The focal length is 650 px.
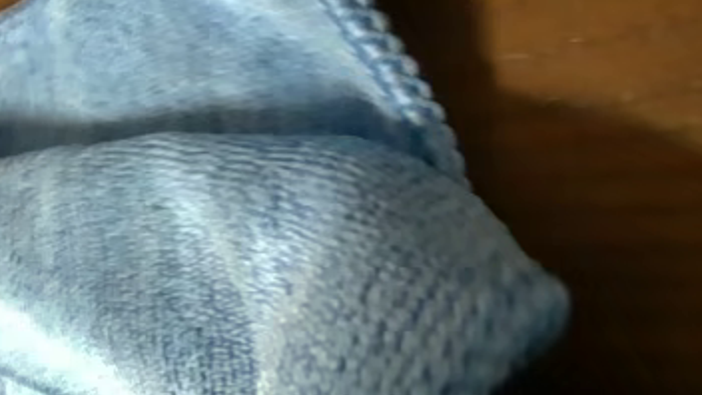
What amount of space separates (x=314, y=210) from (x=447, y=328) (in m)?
0.023

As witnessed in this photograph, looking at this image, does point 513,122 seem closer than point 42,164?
Yes

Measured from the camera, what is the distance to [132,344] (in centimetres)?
11.0

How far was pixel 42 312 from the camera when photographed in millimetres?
127

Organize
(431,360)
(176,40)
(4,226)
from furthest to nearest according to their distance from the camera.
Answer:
1. (4,226)
2. (176,40)
3. (431,360)

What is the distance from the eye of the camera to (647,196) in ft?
0.215

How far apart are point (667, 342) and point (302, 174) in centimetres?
4.5

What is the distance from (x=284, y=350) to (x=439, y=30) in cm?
4.2

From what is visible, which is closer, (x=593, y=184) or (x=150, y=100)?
(x=593, y=184)

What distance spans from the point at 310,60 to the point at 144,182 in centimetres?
3.6

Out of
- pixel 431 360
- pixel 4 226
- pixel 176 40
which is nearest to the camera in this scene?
pixel 431 360

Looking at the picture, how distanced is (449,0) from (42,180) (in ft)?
0.289

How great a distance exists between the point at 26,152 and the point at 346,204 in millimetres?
105

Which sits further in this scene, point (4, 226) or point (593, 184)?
point (4, 226)

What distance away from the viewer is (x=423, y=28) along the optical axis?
0.081 m

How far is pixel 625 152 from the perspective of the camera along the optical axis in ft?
0.218

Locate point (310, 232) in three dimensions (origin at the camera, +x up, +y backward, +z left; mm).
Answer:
(-4, -77, 5)

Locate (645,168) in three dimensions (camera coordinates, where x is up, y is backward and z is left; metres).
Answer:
(0.003, -0.065, -0.029)

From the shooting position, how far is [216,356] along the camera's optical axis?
0.098 meters

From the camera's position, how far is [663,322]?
65 millimetres

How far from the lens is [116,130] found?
0.400 ft

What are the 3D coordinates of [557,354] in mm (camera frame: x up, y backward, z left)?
(-18, -74, -24)

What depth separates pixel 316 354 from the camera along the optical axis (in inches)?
2.74
